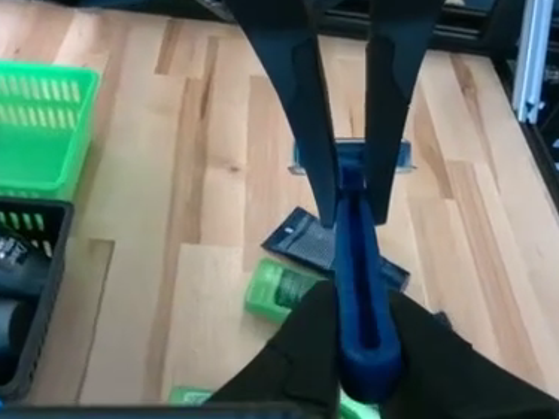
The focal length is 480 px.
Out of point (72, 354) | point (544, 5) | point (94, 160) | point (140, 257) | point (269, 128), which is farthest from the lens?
point (544, 5)

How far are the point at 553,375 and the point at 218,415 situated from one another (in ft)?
1.159

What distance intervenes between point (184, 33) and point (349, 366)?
0.481 metres

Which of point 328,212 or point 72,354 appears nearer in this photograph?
point 328,212

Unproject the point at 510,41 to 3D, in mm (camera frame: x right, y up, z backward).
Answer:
(264, 192, -537)

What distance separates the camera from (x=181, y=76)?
17.96 inches

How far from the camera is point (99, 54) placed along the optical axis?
0.460 metres

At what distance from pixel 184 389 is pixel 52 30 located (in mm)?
377

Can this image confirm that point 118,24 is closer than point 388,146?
No

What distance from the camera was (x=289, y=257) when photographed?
342 mm

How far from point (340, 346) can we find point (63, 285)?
0.280 m

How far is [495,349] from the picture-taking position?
1.056ft

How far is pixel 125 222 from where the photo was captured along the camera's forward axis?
34.9cm

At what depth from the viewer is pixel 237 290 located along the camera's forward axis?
1.075ft

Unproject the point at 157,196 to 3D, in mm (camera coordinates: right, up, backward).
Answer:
(-91, 10, -368)

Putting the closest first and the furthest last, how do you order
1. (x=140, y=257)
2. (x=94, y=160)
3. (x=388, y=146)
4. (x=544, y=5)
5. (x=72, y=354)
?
(x=388, y=146)
(x=72, y=354)
(x=140, y=257)
(x=94, y=160)
(x=544, y=5)

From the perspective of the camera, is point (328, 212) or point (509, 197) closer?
point (328, 212)

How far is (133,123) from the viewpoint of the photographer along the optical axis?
1.348 feet

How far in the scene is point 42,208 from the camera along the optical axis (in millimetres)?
287

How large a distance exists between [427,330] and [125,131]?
0.367 metres

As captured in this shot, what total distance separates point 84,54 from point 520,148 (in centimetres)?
42.3

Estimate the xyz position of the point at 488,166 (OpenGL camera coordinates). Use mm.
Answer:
(194, 40, -437)

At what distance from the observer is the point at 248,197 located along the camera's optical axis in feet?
1.239
